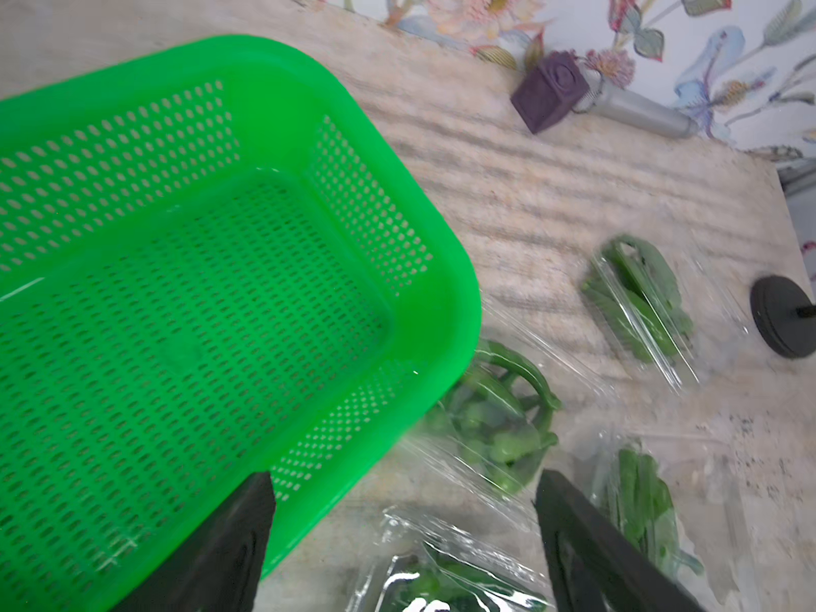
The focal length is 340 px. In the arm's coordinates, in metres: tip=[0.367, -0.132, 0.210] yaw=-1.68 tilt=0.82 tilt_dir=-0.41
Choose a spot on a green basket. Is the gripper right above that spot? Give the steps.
Green basket: pixel (202, 291)
Going straight down, the gripper lands at: (350, 454)
Error right in the picture ≈ -0.107 m
Error up in the picture ≈ 0.106 m
Picture right, in the arm's axes = (cos(yaw), sin(yaw)) = (cos(-1.68), sin(-1.68)) = (-0.109, -0.994)
Picture up, in the arm's axes = (-sin(yaw), cos(yaw)) = (0.994, -0.109)
Move = error right × picture right + error up × picture up = -0.107 × (-0.109, -0.994) + 0.106 × (0.994, -0.109) = (0.117, 0.095) m
Target = tip + move = (0.367, -0.132) + (0.117, 0.095) = (0.484, -0.037) m
Distance to move = √(0.117² + 0.095²) = 0.151 m
Lined up (within 0.02 m)? 0.151 ≥ 0.02, so no
